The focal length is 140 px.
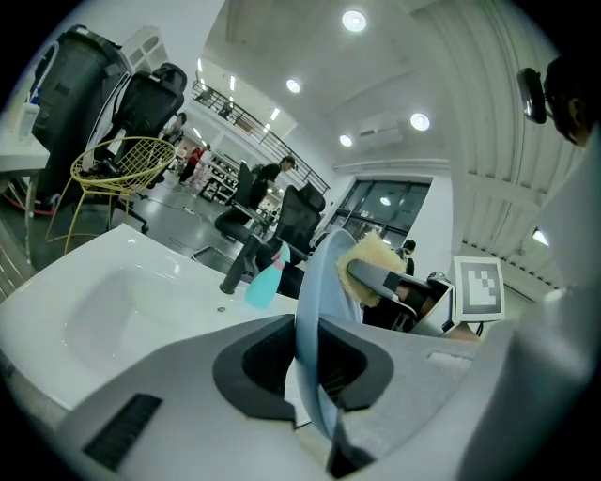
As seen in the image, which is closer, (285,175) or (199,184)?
(199,184)

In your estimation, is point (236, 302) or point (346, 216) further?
point (346, 216)

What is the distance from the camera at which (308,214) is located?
1219mm

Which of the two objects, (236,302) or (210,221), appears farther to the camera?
(210,221)

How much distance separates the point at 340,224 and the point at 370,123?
3652 millimetres

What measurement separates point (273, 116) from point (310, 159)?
2.33m

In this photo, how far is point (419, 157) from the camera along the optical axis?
3.23 meters

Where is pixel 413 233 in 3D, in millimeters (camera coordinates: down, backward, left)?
(-246, -2942, -2821)

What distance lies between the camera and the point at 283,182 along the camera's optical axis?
5.47 m

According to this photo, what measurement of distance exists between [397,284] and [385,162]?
18.345 ft

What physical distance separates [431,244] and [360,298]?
12.457 feet

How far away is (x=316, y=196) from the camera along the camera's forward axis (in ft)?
3.97

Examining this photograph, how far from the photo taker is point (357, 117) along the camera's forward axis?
3.73m

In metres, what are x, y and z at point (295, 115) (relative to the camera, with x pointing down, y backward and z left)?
(-5.127, -4.531, 0.144)

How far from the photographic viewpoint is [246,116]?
4.21 meters

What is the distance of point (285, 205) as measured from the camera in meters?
1.00

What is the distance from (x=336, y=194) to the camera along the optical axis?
567.1 centimetres

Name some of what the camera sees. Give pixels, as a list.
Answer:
- plate [315,310]
